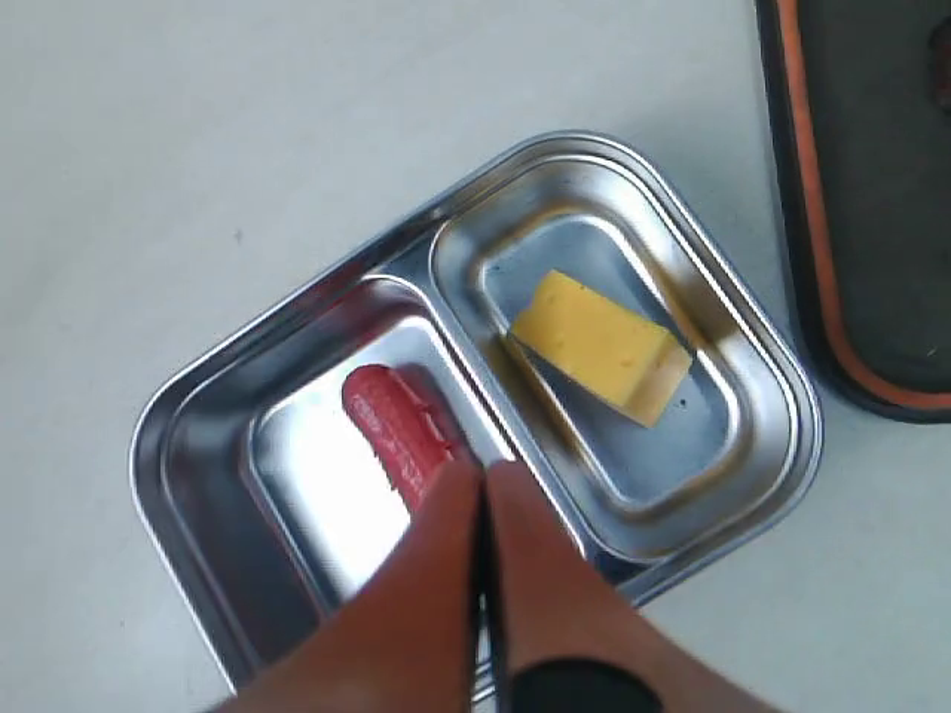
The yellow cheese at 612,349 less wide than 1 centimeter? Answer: No.
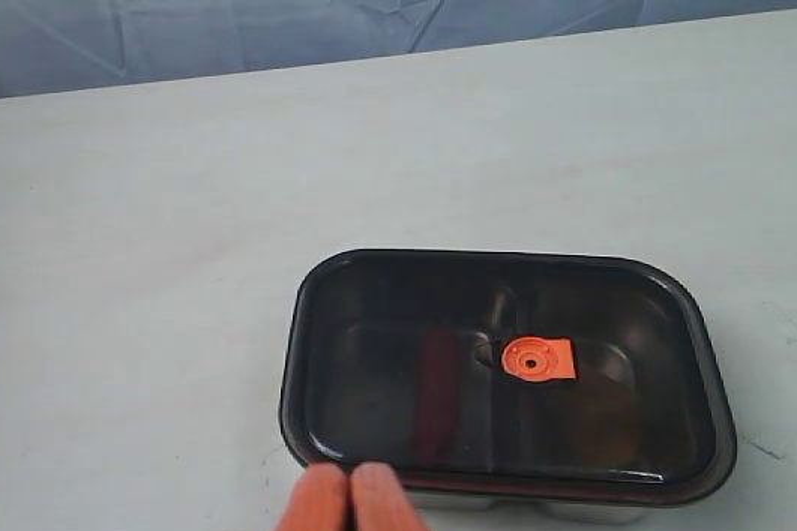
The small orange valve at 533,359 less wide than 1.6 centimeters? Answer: No.
